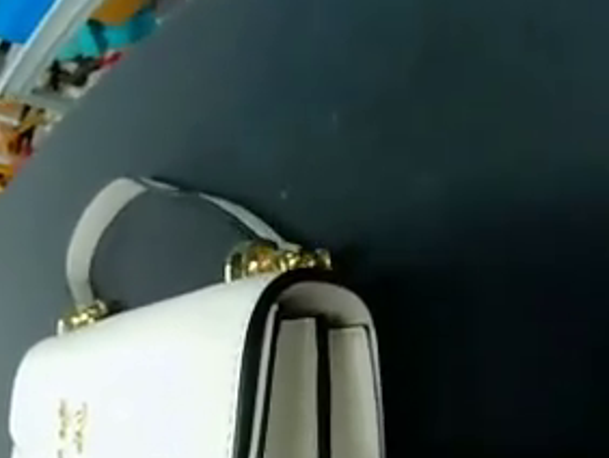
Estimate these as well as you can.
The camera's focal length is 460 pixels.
Query: What distance is point [26, 122] from the camera at, in m? A rough figure will do.
Result: ~3.09 metres
Query: If I'm looking through this camera, how far away is point [229, 333], in m? A rough figure will do.
Result: ~0.12 metres
Query: Please tell me the depth of point [89, 178] as seen from the camera. Measure in m. A rough figure will do.
Result: ~0.33 metres
